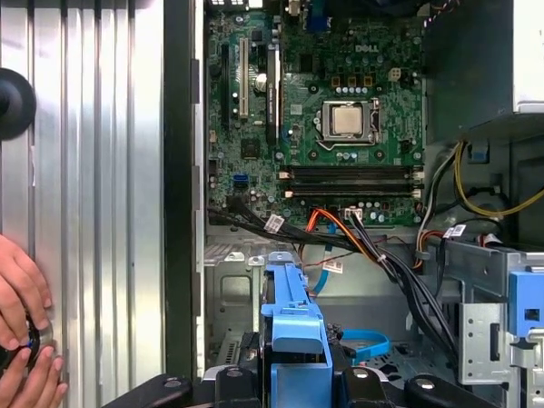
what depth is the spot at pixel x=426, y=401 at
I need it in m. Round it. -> About 0.11 m.
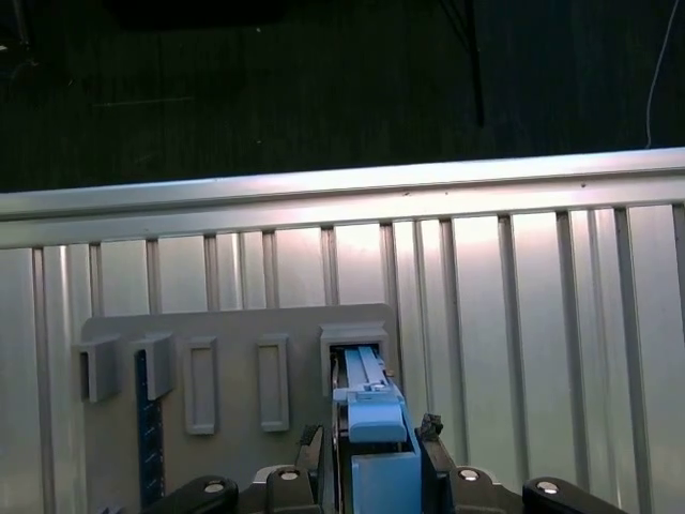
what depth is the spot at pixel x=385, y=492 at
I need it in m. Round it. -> About 0.13 m.
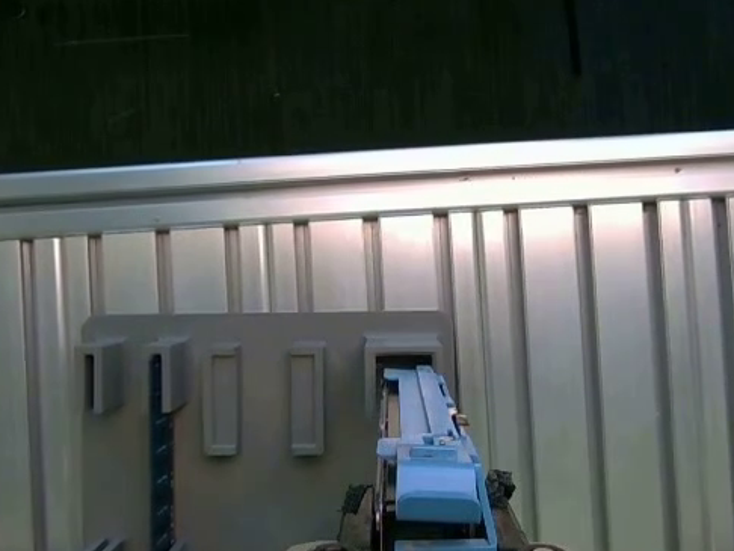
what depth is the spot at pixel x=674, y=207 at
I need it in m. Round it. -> About 0.33 m.
